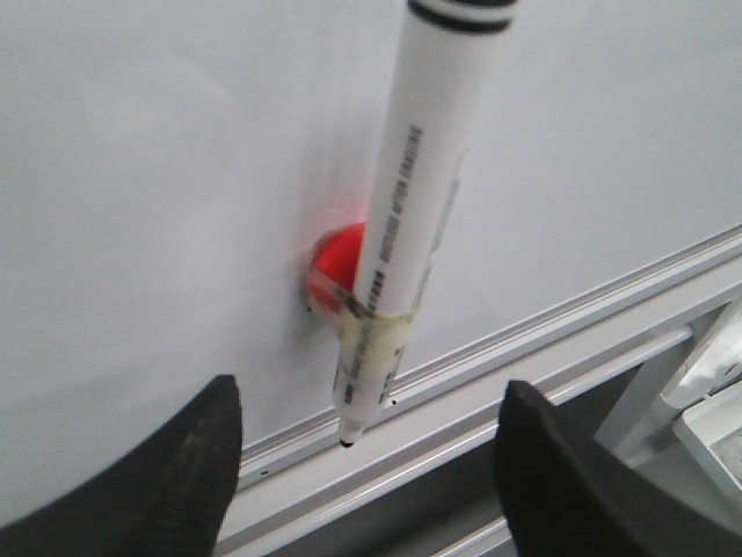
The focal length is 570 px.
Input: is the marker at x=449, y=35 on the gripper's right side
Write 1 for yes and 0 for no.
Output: 1
